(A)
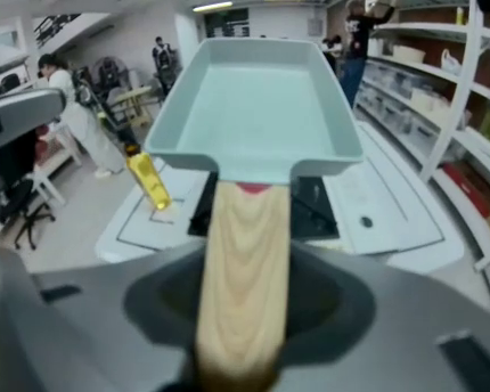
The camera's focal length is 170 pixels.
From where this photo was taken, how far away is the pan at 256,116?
The pan at 256,116 appears at a camera distance of 0.14 metres.
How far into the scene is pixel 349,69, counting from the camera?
The z-distance from the camera to pixel 349,69 is 1.67 metres.
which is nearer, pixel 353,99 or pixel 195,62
Comparing pixel 353,99 with pixel 195,62, the nearer to the camera is pixel 195,62.
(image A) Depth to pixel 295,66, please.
The z-distance from the camera to pixel 295,66 is 0.16 metres.
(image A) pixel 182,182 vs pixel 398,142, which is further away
Between pixel 182,182 and pixel 398,142, the one lying at greater depth is pixel 398,142.
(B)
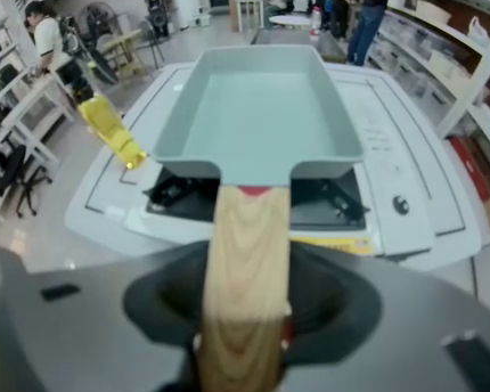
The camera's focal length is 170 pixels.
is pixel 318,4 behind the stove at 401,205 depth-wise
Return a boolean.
True
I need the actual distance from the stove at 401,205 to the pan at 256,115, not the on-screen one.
Measured in 3D, the distance from the stove at 401,205 to the pan at 256,115 is 0.18 metres.
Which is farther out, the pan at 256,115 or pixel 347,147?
Between the pan at 256,115 and pixel 347,147, the object deeper in the scene is the pan at 256,115.
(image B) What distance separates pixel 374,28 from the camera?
By my estimate, pixel 374,28 is 1.07 metres from the camera.
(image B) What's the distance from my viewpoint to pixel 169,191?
The estimated depth of pixel 169,191 from the camera is 0.17 metres.
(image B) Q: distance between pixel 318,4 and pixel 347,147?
Going straight from pixel 318,4 to pixel 347,147 covers 5.60 metres.
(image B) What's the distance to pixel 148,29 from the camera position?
Pixel 148,29 appears at a camera distance of 1.66 metres.
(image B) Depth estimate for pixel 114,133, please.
From where the picture was taken, pixel 114,133 is about 0.22 metres away.
